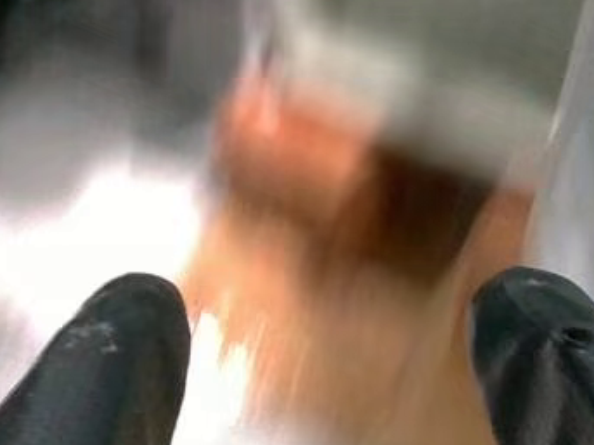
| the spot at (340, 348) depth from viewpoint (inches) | 33.3 |
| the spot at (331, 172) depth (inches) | 32.5 |
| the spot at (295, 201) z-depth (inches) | 35.8 |
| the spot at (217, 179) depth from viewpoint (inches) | 39.9 |
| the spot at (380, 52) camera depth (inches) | 32.5 |
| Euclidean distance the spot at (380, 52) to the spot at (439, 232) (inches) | 9.5 |
